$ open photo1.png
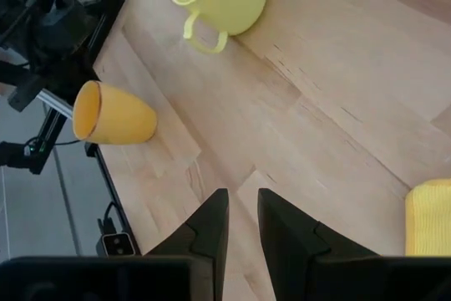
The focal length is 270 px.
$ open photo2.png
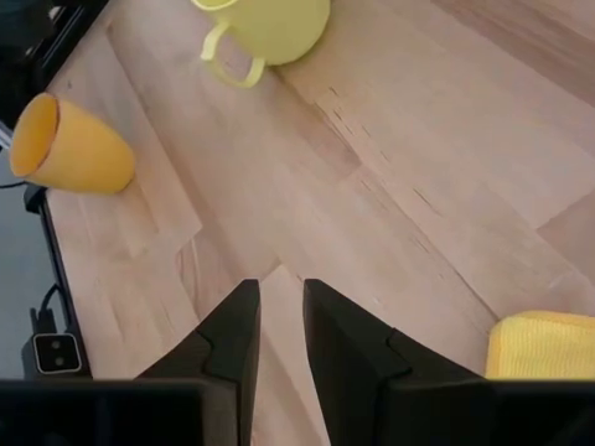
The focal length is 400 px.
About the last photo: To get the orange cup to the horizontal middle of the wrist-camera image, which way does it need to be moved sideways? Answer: right
